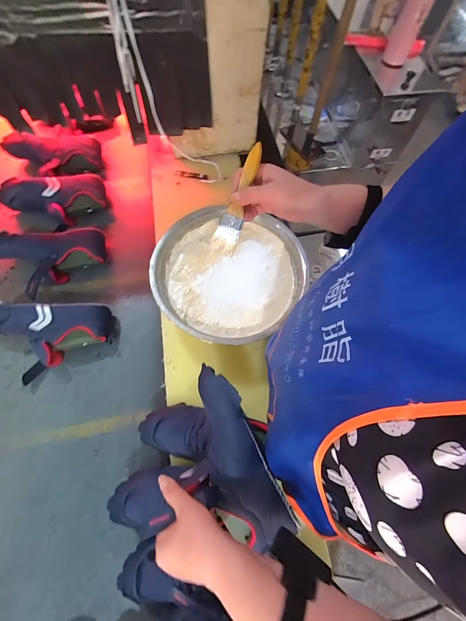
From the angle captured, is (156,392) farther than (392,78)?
No

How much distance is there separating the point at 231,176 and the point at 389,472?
85.5cm

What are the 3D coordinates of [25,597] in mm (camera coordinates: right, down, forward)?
(-366, 508, 478)

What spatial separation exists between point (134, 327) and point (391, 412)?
62.0cm

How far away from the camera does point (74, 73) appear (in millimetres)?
638

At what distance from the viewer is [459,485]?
132 mm

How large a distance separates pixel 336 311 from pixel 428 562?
178 millimetres

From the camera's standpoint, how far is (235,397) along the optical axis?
1.278ft

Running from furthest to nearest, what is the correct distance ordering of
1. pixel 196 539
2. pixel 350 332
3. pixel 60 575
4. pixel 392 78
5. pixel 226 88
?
pixel 392 78 → pixel 226 88 → pixel 60 575 → pixel 196 539 → pixel 350 332

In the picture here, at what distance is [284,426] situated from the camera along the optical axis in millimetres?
324

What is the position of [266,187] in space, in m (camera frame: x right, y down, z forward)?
(0.046, -0.168, 0.368)

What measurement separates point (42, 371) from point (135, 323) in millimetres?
228

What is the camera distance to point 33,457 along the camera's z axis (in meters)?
0.567

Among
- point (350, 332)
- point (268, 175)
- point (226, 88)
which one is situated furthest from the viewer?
point (226, 88)

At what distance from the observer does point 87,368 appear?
64.2 centimetres

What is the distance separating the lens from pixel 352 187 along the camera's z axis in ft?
1.209

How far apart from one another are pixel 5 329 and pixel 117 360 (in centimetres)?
25.4

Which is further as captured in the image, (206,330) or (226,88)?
(226,88)

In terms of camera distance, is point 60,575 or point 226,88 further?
point 226,88

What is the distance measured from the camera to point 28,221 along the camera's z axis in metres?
0.805

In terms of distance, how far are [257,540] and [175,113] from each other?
95.9 centimetres

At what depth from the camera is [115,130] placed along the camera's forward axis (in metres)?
1.000

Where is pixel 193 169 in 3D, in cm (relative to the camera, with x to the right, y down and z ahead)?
(-12.3, -43.6, 84.4)
